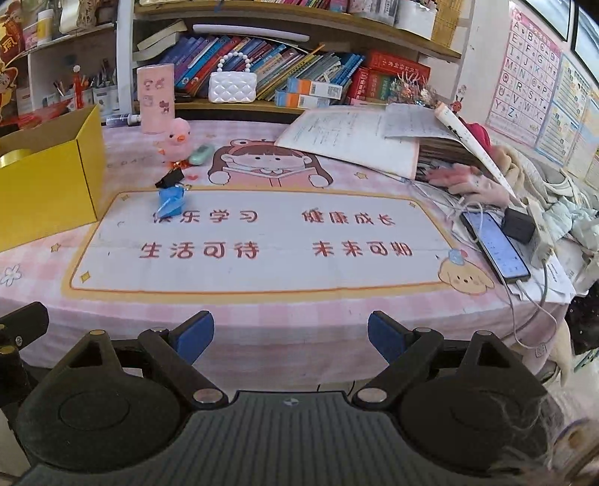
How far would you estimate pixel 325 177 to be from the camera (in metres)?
0.468

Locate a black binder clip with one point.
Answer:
[170, 178]

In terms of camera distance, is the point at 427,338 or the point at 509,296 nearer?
the point at 427,338

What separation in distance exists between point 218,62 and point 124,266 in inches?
23.86

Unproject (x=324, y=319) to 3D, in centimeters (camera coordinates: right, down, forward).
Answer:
(3.2, 6.6, 25.2)

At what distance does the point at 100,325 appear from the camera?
21.7cm

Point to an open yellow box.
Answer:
(49,183)

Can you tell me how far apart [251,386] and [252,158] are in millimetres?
383

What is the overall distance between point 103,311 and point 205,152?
32.6 centimetres

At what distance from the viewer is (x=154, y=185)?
1.261 feet

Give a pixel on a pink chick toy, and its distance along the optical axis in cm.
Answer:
(176,140), 38.9 cm

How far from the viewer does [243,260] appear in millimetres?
295

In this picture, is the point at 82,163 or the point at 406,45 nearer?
the point at 82,163

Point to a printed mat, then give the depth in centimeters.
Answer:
[262,239], 32.4 centimeters

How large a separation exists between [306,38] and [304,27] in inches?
2.86

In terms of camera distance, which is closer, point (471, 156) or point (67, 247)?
point (67, 247)

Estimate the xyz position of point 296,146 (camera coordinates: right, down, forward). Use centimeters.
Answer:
(1.2, -20.8, 54.2)

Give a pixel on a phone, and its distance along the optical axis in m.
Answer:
[494,243], 0.364 m

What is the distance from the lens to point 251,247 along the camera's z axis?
0.311 metres

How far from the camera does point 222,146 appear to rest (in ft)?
1.713

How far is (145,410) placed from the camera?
4.7 centimetres

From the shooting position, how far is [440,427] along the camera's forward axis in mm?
42
